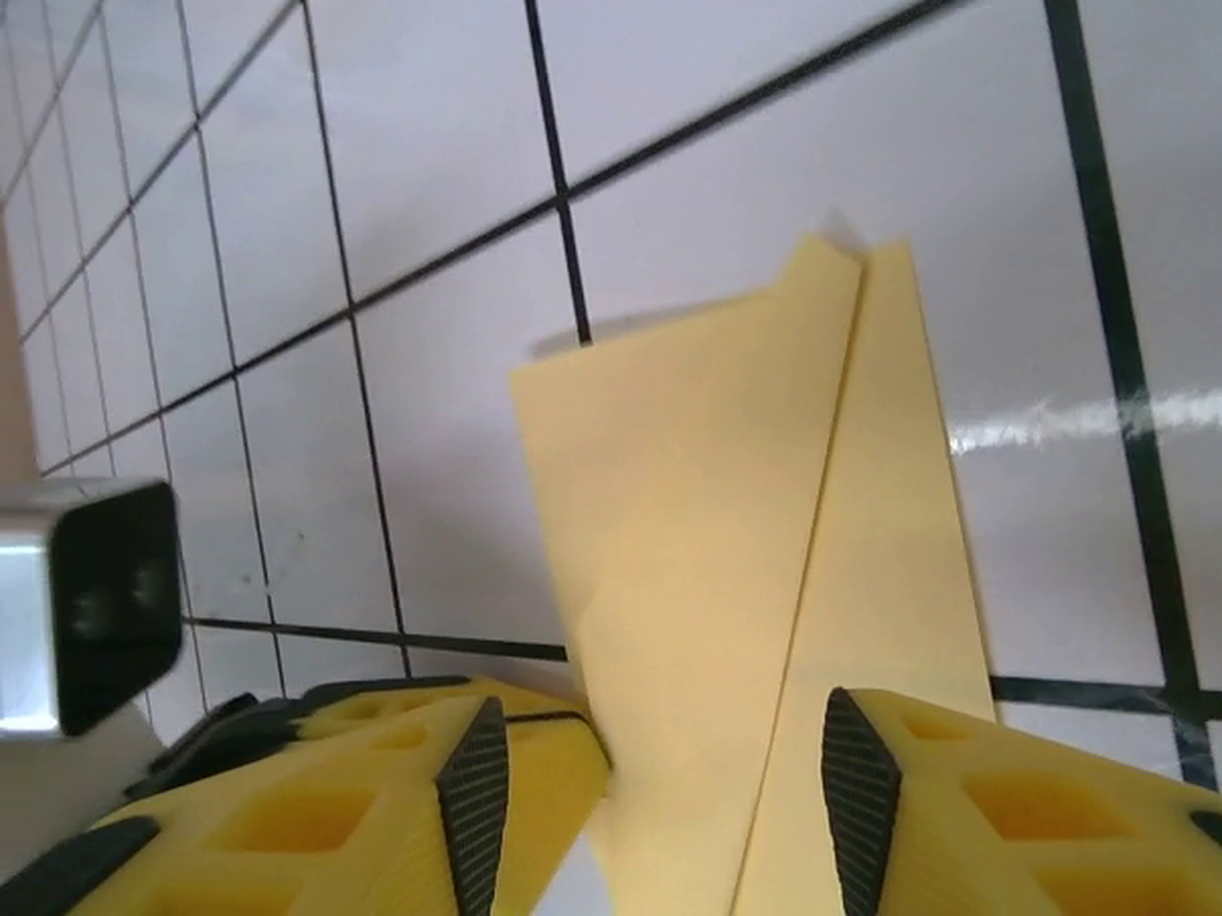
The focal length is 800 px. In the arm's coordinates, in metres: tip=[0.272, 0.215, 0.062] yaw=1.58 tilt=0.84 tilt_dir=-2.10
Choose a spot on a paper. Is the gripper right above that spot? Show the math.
Paper: at (712, 491)
Spot straight below the gripper: (883, 630)
Offset right in the image ≈ -0.035 m
Offset up in the image ≈ 0.020 m
Image right, in the arm's axes = (cos(yaw), sin(yaw)) = (cos(1.58), sin(1.58)) = (-0.009, 1.000)
Image up, in the arm's axes = (-sin(yaw), cos(yaw)) = (-1.000, -0.009)
Move = offset right × image right + offset up × image up = -0.035 × (-0.009, 1.000) + 0.020 × (-1.000, -0.009) = (-0.020, -0.035) m
Target = tip + move = (0.272, 0.215) + (-0.020, -0.035) = (0.252, 0.180) m
Distance to move = √((-0.020)² + (-0.035)²) = 0.040 m
Lined up (within 0.02 m)? 0.040 ≥ 0.02, so no
